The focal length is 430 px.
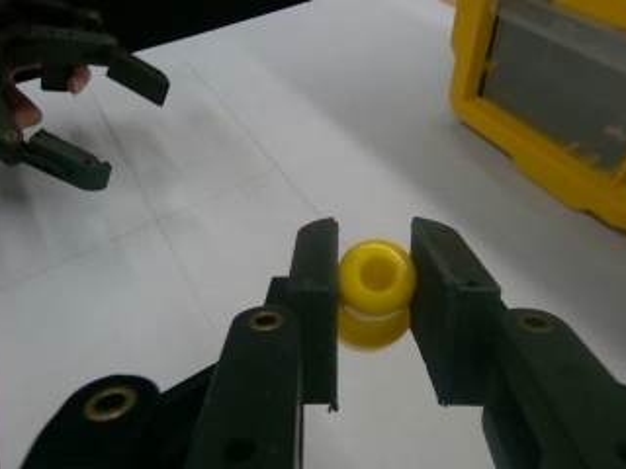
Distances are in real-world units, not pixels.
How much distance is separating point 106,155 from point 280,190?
0.481ft

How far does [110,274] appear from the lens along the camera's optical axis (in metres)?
0.264

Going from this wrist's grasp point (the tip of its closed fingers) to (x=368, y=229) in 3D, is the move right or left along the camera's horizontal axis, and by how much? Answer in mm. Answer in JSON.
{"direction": "right", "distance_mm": 21}

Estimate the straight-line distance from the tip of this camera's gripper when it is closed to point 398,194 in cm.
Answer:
18.7

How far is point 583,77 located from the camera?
0.782ft

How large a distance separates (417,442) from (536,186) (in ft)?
0.626

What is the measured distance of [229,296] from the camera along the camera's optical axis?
0.814 feet

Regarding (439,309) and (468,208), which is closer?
(439,309)

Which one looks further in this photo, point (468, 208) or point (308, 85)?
point (308, 85)

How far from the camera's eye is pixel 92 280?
0.262 m

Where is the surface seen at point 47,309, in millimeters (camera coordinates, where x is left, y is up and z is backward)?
(151, -43, -251)

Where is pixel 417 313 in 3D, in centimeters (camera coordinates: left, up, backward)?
(-2.3, -1.8, -9.3)

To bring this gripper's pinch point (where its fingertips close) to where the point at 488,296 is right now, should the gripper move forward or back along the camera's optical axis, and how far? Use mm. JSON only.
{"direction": "back", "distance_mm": 39}

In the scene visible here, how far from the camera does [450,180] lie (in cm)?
29.4

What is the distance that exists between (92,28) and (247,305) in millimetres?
214

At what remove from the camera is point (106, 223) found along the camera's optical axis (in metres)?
0.291

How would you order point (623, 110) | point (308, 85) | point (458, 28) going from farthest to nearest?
point (308, 85), point (458, 28), point (623, 110)

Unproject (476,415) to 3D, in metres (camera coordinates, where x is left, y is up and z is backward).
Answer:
(-0.076, -0.084, -0.194)

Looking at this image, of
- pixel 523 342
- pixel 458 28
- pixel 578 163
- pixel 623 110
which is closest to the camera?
pixel 523 342

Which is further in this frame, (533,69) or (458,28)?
(458,28)

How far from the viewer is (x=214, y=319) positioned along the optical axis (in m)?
0.239

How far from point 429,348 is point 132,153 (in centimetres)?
31.4

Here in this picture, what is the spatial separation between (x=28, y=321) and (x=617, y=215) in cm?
34.5

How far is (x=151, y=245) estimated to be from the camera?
0.277m

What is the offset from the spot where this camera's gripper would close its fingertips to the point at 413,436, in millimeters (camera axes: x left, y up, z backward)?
(-31, -86, -79)

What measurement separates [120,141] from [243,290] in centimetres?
18.5

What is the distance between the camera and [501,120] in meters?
0.293
